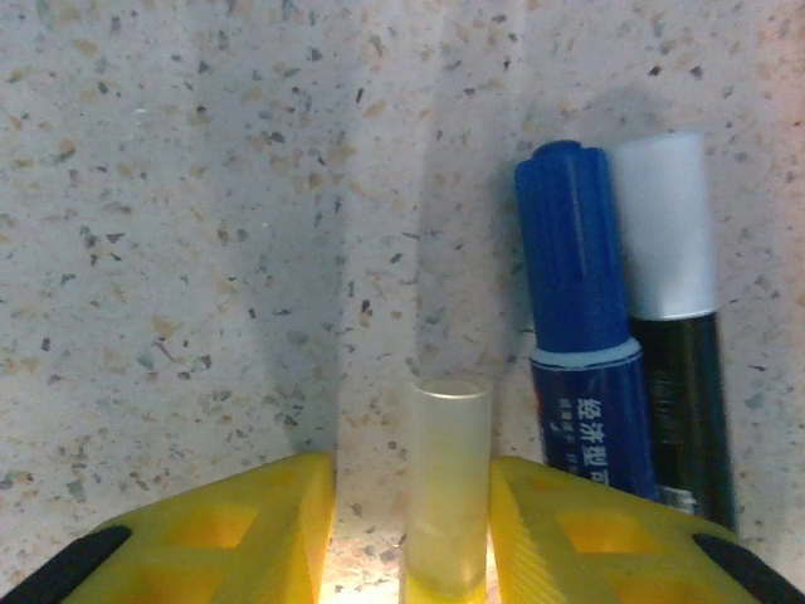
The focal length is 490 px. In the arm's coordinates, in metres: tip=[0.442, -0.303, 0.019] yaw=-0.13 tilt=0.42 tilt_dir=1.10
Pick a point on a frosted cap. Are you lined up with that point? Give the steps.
Frosted cap: pixel (447, 467)
Spot straight below the gripper: (409, 481)
Offset right in the picture ≈ 0.006 m
Offset up in the picture ≈ 0.005 m
Picture right, in the arm's axes = (cos(yaw), sin(yaw)) = (cos(-0.13), sin(-0.13)) = (0.992, -0.130)
Picture up, in the arm's axes = (-sin(yaw), cos(yaw)) = (0.130, 0.992)
Move = offset right · picture right + offset up · picture up = 0.006 · (0.992, -0.130) + 0.005 · (0.130, 0.992) = (0.007, 0.004) m
Target = tip + move = (0.442, -0.303) + (0.007, 0.004) = (0.449, -0.299) m
Length of the move = √(0.007² + 0.004²) = 0.008 m
Lined up (within 0.02 m)? 0.008 < 0.02, so yes
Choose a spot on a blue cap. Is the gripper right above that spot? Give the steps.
Blue cap: pixel (572, 247)
Spot straight below the gripper: (409, 481)
Offset right in the picture ≈ 0.024 m
Offset up in the picture ≈ 0.045 m
Picture right, in the arm's axes = (cos(yaw), sin(yaw)) = (cos(-0.13), sin(-0.13)) = (0.992, -0.130)
Picture up, in the arm's axes = (-sin(yaw), cos(yaw)) = (0.130, 0.992)
Move = offset right · picture right + offset up · picture up = 0.024 · (0.992, -0.130) + 0.045 · (0.130, 0.992) = (0.030, 0.042) m
Target = tip + move = (0.442, -0.303) + (0.030, 0.042) = (0.472, -0.261) m
Length of the move = √(0.030² + 0.042²) = 0.052 m
Lined up (within 0.02 m)? 0.052 ≥ 0.02, so no
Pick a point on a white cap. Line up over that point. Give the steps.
White cap: pixel (666, 227)
Spot straight below the gripper: (409, 481)
Offset right in the picture ≈ 0.041 m
Offset up in the picture ≈ 0.048 m
Picture right, in the arm's axes = (cos(yaw), sin(yaw)) = (cos(-0.13), sin(-0.13)) = (0.992, -0.130)
Picture up, in the arm's axes = (-sin(yaw), cos(yaw)) = (0.130, 0.992)
Move = offset right · picture right + offset up · picture up = 0.041 · (0.992, -0.130) + 0.048 · (0.130, 0.992) = (0.047, 0.042) m
Target = tip + move = (0.442, -0.303) + (0.047, 0.042) = (0.489, -0.261) m
Length of the move = √(0.047² + 0.042²) = 0.063 m
Lined up before the move (within 0.02 m)? 0.063 ≥ 0.02, so no
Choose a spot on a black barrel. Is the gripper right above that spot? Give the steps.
Black barrel: pixel (684, 403)
Spot straight below the gripper: (409, 481)
Offset right in the picture ≈ 0.047 m
Offset up in the picture ≈ 0.017 m
Picture right, in the arm's axes = (cos(yaw), sin(yaw)) = (cos(-0.13), sin(-0.13)) = (0.992, -0.130)
Picture up, in the arm's axes = (-sin(yaw), cos(yaw)) = (0.130, 0.992)
Move = offset right · picture right + offset up · picture up = 0.047 · (0.992, -0.130) + 0.017 · (0.130, 0.992) = (0.049, 0.011) m
Target = tip + move = (0.442, -0.303) + (0.049, 0.011) = (0.491, -0.292) m
Length of the move = √(0.049² + 0.011²) = 0.050 m
Lined up (within 0.02 m)? 0.050 ≥ 0.02, so no
